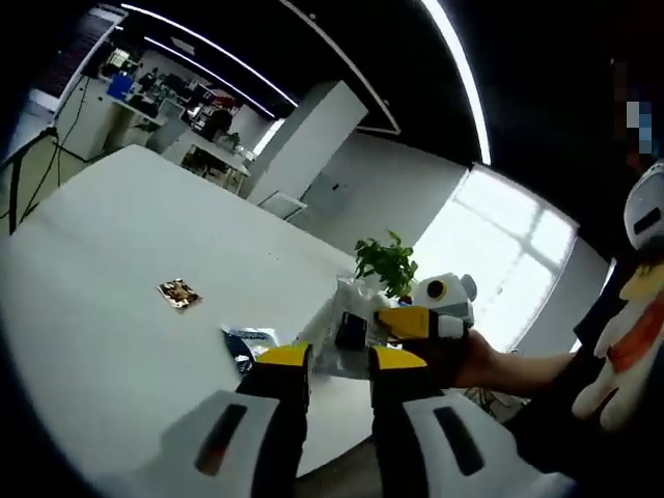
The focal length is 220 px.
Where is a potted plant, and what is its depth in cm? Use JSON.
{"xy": [386, 261], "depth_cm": 108.8}
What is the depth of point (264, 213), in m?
1.159
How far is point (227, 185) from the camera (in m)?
2.987
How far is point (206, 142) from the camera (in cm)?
232.0
